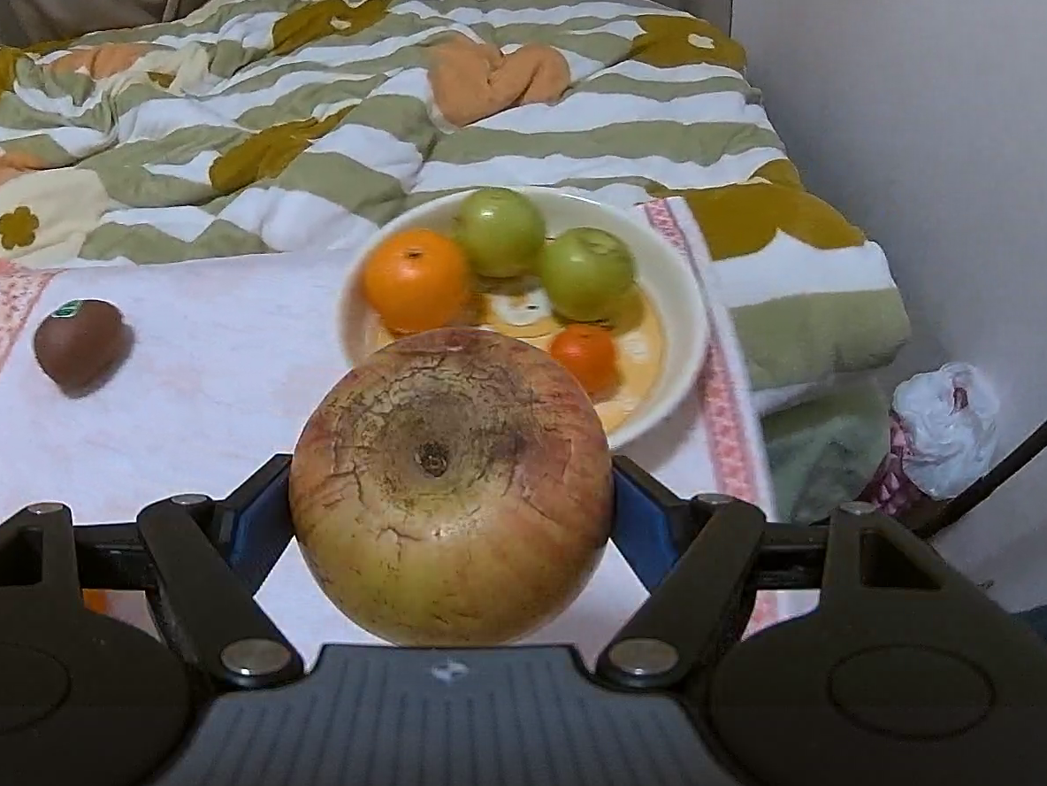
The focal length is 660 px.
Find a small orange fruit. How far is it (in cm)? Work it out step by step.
Pixel: (416, 273)
Opposite edges: (364, 292), (468, 268)
Size in the image = √((468 - 364)² + (292 - 268)²) = 107 px
True size ≈ 5.8 cm
Distance = focal length × true size / size in the image = 660 × 5.8 / 107 = 35.8 cm
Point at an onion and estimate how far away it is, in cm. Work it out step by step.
Pixel: (454, 473)
Opposite edges: (289, 487), (612, 487)
Size in the image = 612 - 289 = 323 px
True size ≈ 5.9 cm
Distance = focal length × true size / size in the image = 660 × 5.9 / 323 = 12.1 cm
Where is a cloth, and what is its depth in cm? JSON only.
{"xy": [233, 358], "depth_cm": 38.2}
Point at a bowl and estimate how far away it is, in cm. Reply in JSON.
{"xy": [670, 289], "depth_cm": 36.3}
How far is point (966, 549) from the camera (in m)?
0.58
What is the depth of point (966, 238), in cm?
60.0
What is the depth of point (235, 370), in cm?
37.4
